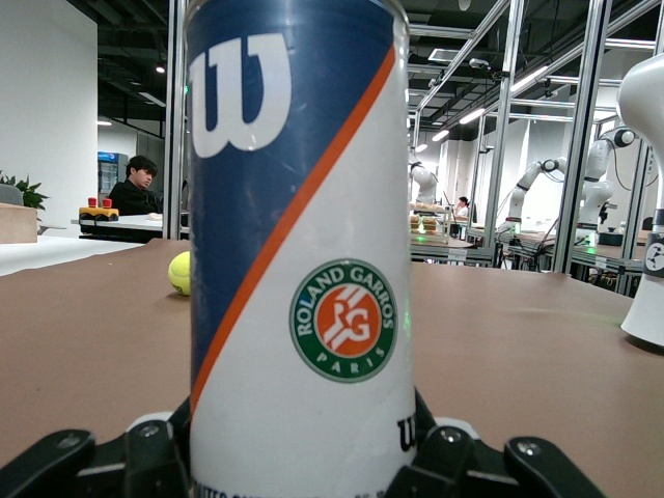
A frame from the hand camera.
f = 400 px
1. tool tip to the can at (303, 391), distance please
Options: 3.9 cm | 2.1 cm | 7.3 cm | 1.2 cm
7.3 cm
